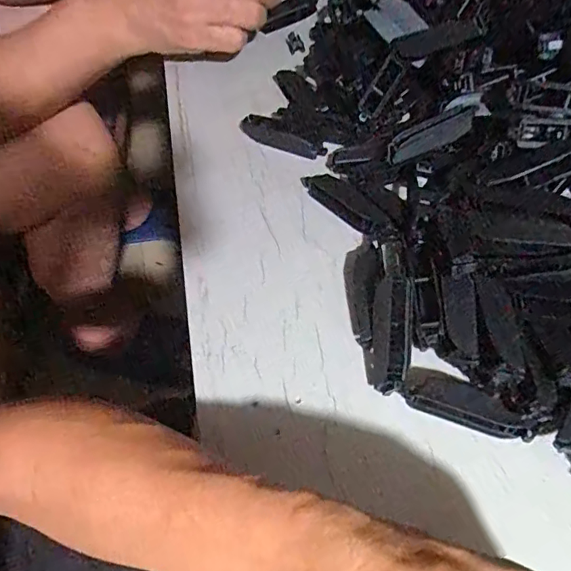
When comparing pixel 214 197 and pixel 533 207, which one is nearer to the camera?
pixel 533 207

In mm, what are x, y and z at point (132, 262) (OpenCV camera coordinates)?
(-318, -49, 1067)

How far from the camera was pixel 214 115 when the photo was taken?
1.533ft

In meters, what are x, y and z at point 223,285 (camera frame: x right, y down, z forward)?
(-0.044, 0.000, 0.366)

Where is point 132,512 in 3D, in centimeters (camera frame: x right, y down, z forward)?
(-7.0, 10.4, 23.4)

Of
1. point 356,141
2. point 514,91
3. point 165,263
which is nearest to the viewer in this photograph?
point 514,91

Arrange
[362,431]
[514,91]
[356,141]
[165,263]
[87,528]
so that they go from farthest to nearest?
[165,263], [356,141], [514,91], [362,431], [87,528]

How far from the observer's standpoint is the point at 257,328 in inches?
13.72

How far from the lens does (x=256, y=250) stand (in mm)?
379

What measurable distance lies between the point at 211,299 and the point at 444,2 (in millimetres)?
292

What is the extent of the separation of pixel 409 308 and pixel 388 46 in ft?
0.75

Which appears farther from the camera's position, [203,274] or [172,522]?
[203,274]

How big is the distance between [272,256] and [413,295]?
0.363 ft

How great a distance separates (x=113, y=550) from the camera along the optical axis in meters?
0.25

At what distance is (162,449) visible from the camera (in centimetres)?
24.7

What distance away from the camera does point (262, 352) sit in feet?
1.11

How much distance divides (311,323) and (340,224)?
3.06 inches

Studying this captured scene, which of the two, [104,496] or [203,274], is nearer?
[104,496]

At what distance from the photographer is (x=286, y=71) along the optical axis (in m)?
0.46

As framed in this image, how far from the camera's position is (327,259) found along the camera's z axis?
1.198ft

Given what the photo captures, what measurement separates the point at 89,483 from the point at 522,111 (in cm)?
34.6

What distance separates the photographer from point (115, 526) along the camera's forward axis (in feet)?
0.80

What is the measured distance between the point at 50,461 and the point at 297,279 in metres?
0.19
